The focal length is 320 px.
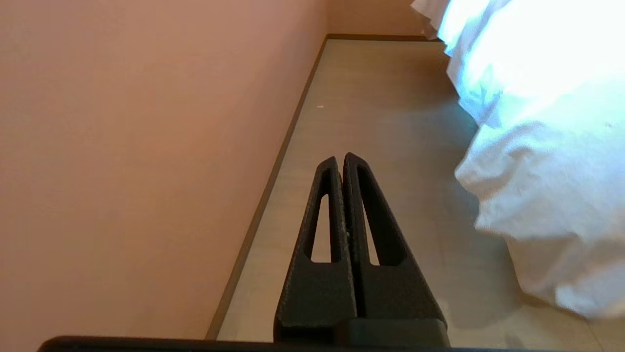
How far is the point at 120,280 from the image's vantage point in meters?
0.42

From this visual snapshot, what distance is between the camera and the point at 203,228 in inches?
25.71

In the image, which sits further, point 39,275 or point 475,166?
point 475,166

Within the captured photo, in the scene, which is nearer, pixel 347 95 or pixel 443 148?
pixel 443 148

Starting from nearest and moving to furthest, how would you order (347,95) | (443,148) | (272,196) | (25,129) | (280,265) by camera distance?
(25,129)
(280,265)
(272,196)
(443,148)
(347,95)

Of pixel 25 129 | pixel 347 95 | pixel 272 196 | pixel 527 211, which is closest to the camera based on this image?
pixel 25 129

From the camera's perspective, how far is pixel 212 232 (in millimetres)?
702

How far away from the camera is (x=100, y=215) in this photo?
0.38 meters

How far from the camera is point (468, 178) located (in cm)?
66.9

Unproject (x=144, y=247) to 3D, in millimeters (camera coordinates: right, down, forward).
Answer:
(-260, 100, 469)

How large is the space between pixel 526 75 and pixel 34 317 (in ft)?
2.69

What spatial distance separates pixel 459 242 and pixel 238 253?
636 millimetres

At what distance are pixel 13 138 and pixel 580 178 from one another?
706mm

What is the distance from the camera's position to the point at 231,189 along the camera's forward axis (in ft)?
2.61

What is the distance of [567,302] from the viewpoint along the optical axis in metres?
0.54

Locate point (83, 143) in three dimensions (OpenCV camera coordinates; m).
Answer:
(-0.262, -0.040, 0.348)

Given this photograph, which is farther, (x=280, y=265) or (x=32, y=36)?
(x=280, y=265)

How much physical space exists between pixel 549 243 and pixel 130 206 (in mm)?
654

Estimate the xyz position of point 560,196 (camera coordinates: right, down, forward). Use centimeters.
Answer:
(38.4, 2.6, 51.4)

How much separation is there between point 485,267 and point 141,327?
82.5cm

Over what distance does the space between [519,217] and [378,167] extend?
68.4 cm

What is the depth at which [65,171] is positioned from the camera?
0.33 meters

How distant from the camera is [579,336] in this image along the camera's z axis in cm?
73.1
